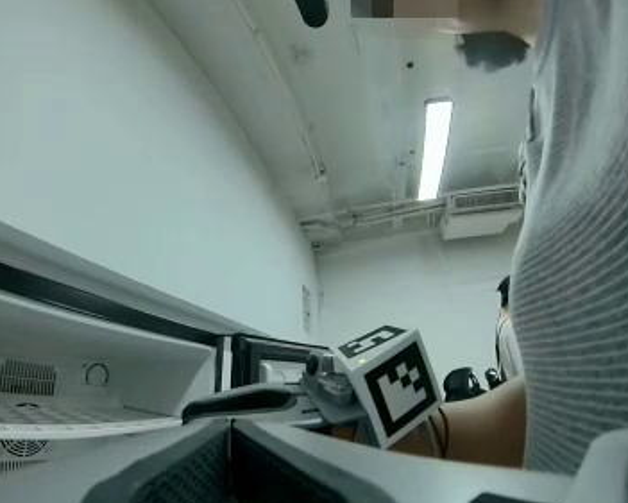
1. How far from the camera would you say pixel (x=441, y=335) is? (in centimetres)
around 334 centimeters
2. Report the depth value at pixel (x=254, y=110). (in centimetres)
around 203 centimeters
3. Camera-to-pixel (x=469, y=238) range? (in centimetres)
around 374 centimeters
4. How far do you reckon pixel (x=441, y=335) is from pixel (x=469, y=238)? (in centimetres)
around 135 centimeters
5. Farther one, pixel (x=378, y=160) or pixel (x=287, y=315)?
pixel (x=378, y=160)
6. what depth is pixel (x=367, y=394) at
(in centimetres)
around 17 centimeters
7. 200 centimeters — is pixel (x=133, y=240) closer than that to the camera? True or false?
true
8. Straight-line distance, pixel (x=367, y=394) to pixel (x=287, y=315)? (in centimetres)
around 229 centimeters
